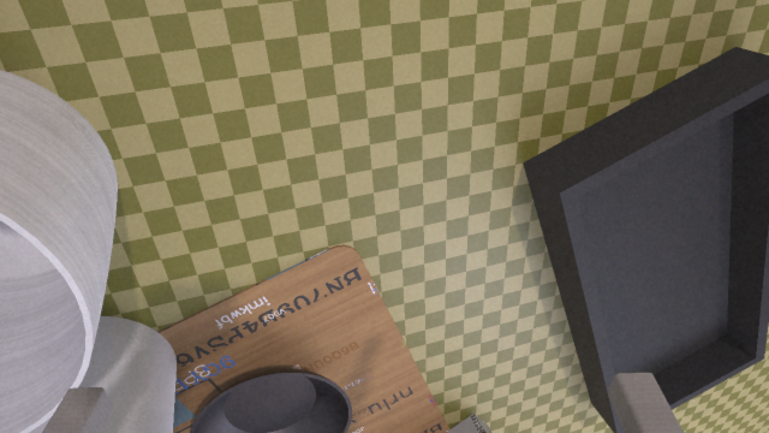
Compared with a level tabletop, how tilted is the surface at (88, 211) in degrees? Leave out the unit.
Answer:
87
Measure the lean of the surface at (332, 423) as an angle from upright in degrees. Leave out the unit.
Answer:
40
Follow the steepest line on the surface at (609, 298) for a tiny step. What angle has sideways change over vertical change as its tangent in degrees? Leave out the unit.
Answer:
90
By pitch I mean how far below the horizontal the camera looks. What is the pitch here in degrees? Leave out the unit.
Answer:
55
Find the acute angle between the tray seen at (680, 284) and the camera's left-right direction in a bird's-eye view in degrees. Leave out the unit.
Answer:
66
